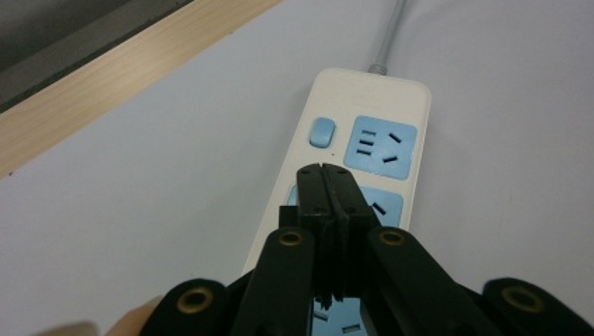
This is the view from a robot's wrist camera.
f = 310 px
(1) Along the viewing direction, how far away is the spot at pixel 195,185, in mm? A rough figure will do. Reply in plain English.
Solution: 205 millimetres from the camera.
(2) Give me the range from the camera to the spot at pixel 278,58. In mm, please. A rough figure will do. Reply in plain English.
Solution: It's roughly 248 millimetres from the lens.
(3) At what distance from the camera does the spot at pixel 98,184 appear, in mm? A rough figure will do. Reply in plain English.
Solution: 213 millimetres or so.
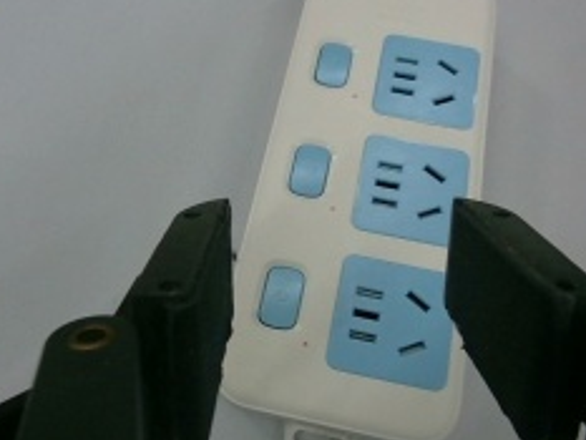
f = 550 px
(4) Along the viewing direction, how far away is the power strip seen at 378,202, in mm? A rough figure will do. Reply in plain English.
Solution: 172 millimetres from the camera.
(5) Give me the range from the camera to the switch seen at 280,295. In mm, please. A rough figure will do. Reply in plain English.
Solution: It's roughly 163 millimetres from the lens.
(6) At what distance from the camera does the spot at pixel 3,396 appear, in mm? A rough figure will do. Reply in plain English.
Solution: 183 millimetres or so.
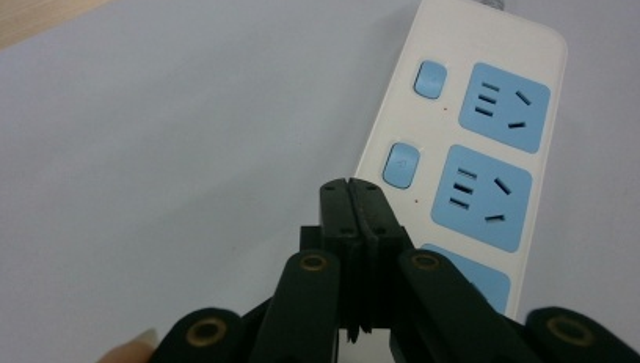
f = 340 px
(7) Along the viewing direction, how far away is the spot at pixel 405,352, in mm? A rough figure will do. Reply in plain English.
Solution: 70 millimetres from the camera.
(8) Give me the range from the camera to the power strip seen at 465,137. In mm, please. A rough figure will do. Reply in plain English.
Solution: It's roughly 138 millimetres from the lens.
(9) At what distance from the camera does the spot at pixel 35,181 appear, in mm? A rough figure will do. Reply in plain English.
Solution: 156 millimetres or so.
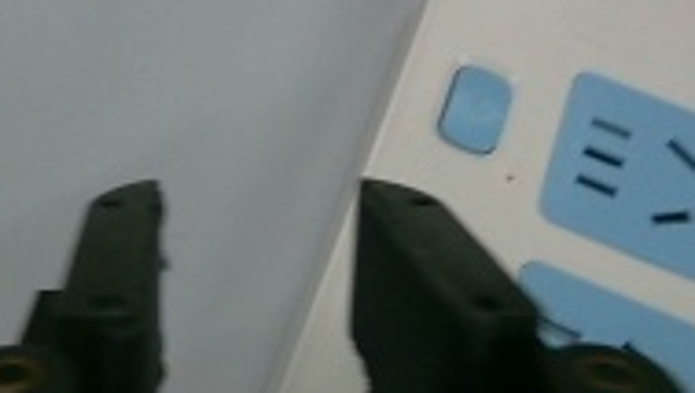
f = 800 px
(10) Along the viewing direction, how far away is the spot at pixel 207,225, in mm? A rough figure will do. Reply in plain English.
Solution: 173 millimetres from the camera.
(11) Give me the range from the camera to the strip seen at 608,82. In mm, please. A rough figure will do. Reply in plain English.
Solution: It's roughly 168 millimetres from the lens.
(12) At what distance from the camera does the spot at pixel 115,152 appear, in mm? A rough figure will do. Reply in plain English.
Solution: 174 millimetres or so.
